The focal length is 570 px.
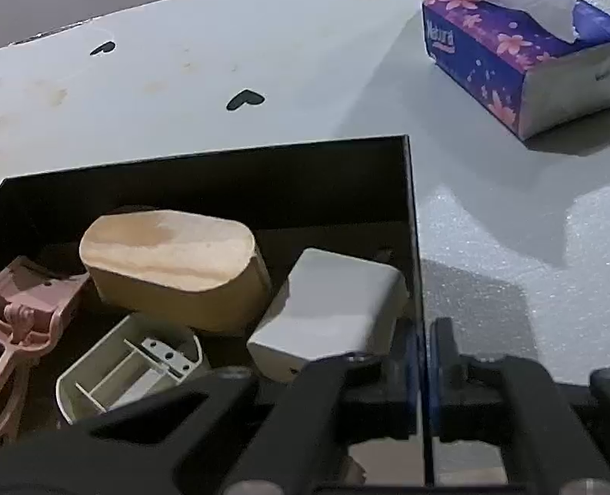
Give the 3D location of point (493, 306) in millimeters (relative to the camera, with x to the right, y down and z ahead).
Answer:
(79, 26, 233)

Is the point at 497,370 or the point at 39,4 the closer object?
the point at 497,370

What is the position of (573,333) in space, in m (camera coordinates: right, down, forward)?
(0.107, 0.037, 0.214)

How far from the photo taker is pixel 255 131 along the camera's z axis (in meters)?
0.363

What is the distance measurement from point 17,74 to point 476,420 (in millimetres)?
598

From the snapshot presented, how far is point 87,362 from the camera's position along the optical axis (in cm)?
22.5

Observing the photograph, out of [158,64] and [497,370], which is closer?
[497,370]

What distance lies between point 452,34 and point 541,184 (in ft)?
0.385

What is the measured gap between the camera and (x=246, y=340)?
231 mm

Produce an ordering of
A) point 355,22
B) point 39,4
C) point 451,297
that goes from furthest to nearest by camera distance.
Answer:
point 39,4 > point 355,22 > point 451,297

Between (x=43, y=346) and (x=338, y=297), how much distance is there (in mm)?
127

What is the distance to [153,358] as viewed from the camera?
23.7cm

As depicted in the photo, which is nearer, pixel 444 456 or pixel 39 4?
pixel 444 456

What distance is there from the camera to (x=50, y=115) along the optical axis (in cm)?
44.7

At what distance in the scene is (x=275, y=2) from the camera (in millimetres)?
517

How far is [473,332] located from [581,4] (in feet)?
0.722

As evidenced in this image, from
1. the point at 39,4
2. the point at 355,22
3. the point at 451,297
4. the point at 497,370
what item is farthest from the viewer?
the point at 39,4

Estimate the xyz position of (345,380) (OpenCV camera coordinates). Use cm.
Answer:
(0.6, 2.1, 9.0)

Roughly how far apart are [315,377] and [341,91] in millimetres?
316

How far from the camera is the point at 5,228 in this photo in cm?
25.3

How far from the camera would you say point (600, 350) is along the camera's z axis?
0.205 m

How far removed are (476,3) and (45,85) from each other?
0.396m

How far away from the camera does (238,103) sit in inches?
15.43
